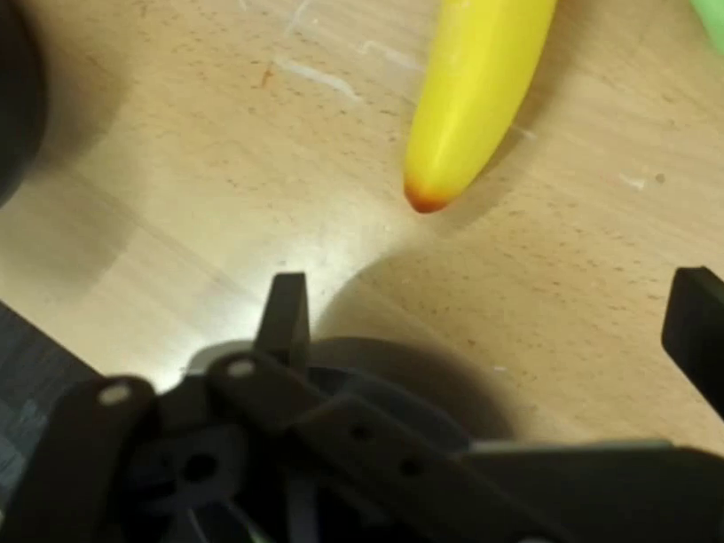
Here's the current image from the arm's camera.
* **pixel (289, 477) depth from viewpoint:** 10 centimeters
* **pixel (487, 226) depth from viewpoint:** 28 centimeters
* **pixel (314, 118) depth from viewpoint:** 30 centimeters
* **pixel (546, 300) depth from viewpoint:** 28 centimeters
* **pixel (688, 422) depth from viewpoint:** 27 centimeters
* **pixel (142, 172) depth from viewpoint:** 36 centimeters
